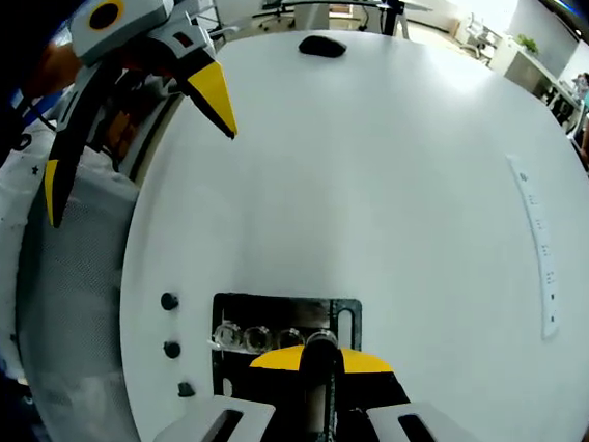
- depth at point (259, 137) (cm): 26.8
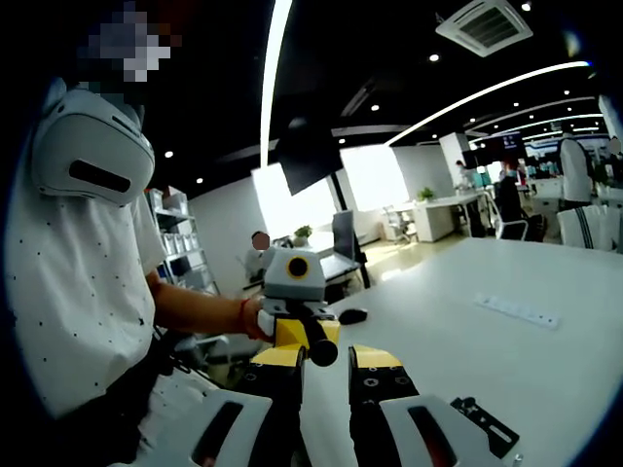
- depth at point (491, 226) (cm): 313.4
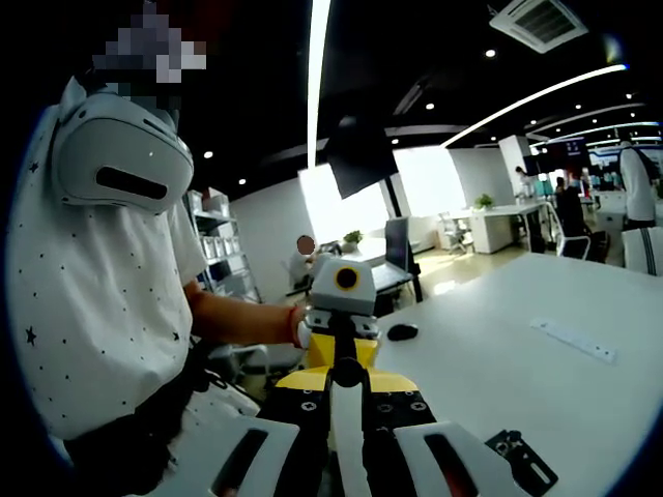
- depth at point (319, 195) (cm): 420.5
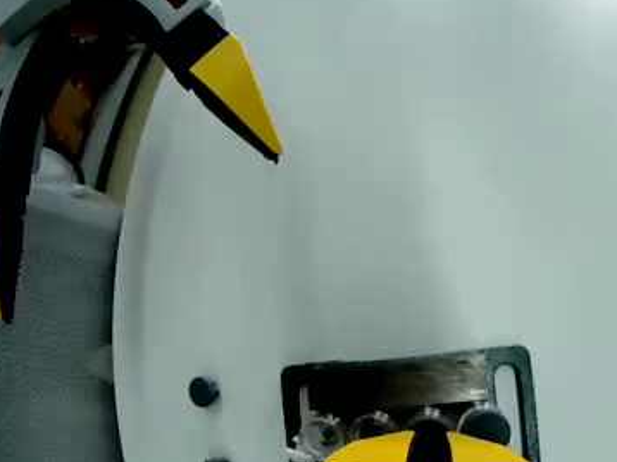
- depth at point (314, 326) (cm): 20.6
